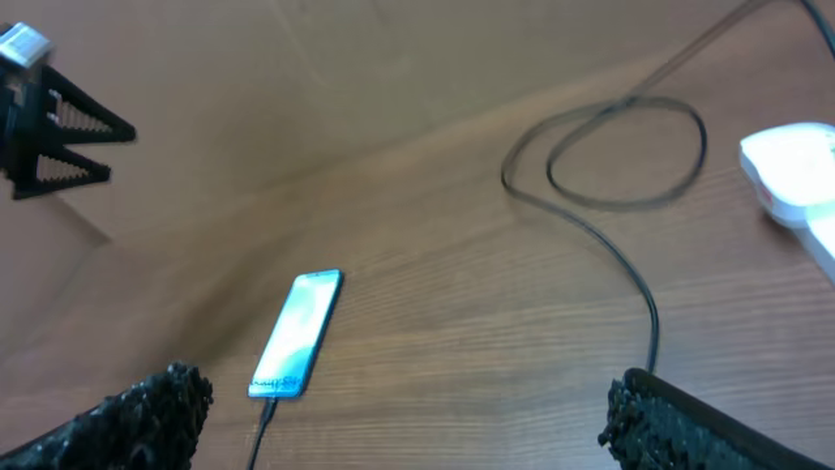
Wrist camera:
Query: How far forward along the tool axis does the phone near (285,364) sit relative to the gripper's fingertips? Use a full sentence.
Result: The gripper's remaining advance to be level with the phone near (285,364) is 11.1in.
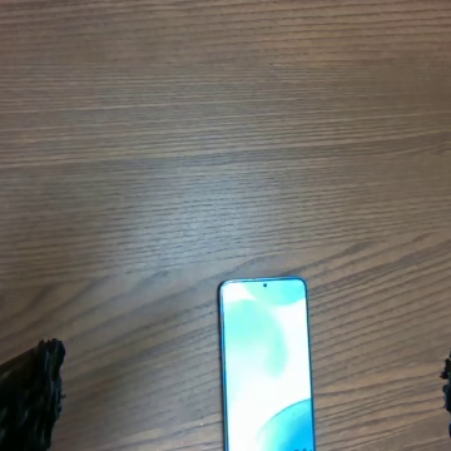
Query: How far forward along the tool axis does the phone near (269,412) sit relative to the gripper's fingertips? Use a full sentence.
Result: The gripper's remaining advance to be level with the phone near (269,412) is 6.2in.
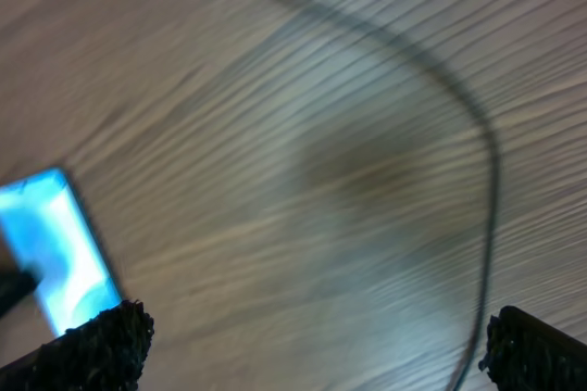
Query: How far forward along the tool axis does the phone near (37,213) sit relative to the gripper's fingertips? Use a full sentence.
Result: The gripper's remaining advance to be level with the phone near (37,213) is 7.2in.
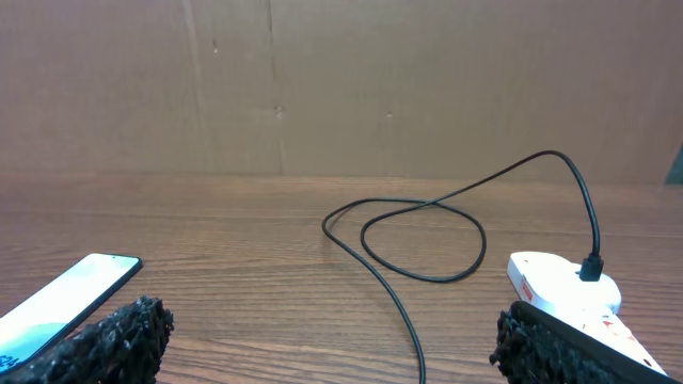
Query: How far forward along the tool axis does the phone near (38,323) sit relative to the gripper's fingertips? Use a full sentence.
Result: The gripper's remaining advance to be level with the phone near (38,323) is 6.6in.
